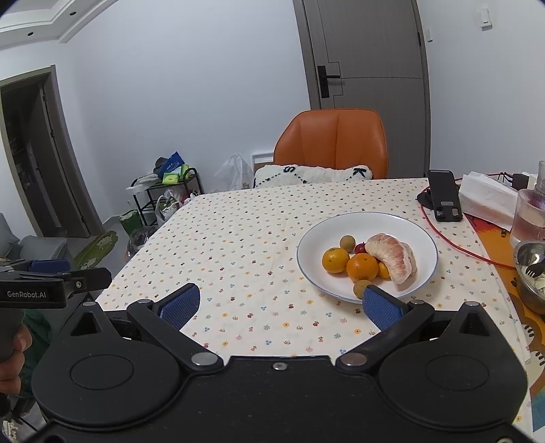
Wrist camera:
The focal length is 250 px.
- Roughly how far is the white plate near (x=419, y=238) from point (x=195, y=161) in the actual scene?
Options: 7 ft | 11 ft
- 7 ft
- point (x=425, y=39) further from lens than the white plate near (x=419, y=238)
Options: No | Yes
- Yes
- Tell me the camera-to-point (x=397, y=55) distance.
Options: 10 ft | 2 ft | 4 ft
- 4 ft
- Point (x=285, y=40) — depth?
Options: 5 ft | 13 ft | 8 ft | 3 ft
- 5 ft
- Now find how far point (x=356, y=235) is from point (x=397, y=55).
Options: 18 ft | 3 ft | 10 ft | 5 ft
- 5 ft
